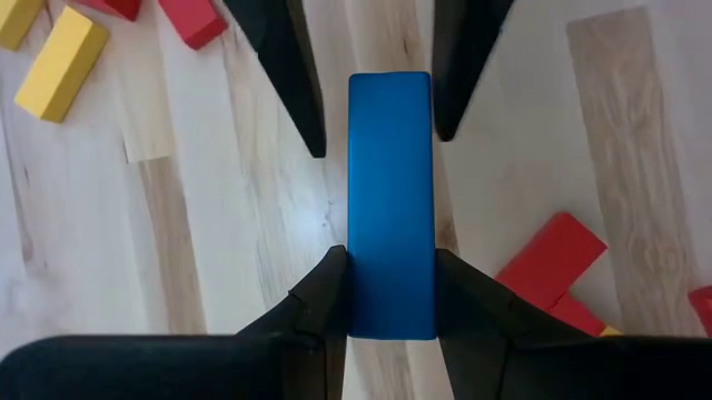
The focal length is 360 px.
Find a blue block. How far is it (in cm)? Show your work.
Location: (392, 211)
Endpoints: (389, 73), (392, 338)
Size in the image = sqrt((392 - 389)**2 + (338 - 73)**2) = 265 px
Actual size ~ 7.4 cm
Depth = focal length * actual size / size in the image = 360 * 7.4 / 265 = 10.1 cm
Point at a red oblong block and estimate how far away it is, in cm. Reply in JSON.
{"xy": [570, 310], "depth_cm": 20.4}
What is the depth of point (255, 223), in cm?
24.0
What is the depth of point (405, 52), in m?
0.229
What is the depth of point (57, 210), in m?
0.257
